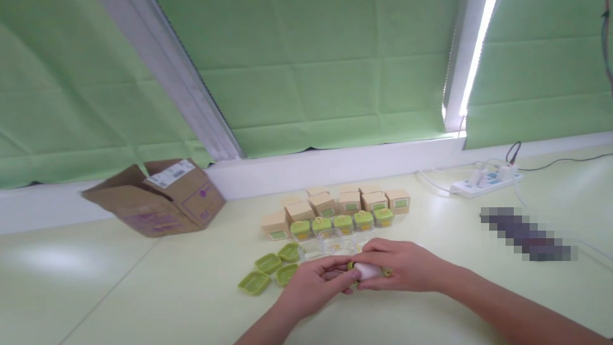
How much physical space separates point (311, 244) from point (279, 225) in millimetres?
90

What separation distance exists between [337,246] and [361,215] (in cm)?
10.4

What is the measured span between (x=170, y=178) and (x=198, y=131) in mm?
209

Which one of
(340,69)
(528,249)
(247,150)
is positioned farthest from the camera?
(247,150)

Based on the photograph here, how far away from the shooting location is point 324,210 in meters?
0.520

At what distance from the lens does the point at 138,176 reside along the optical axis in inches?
22.16

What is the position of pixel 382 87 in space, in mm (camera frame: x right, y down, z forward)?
(244, -360, 675)

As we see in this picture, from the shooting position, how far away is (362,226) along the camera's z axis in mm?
431

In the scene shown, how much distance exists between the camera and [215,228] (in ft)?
1.942

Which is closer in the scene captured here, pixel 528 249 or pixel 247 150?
pixel 528 249

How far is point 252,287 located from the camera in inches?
14.05

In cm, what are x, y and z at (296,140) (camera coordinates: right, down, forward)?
(-3.0, -14.5, 77.5)

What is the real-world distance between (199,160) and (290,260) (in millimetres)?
590

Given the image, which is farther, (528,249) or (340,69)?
(340,69)

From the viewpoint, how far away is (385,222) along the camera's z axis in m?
0.426

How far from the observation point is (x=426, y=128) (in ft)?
2.285

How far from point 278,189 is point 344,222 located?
499mm

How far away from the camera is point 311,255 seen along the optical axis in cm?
41.3

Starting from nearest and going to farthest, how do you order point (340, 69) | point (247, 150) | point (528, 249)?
point (528, 249)
point (340, 69)
point (247, 150)

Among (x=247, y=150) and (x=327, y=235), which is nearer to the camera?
(x=327, y=235)

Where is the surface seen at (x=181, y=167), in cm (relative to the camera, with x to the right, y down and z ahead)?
(-31.2, -1.1, 63.6)

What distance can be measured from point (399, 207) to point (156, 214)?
1.884 ft

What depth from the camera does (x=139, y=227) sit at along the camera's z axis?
59.2cm
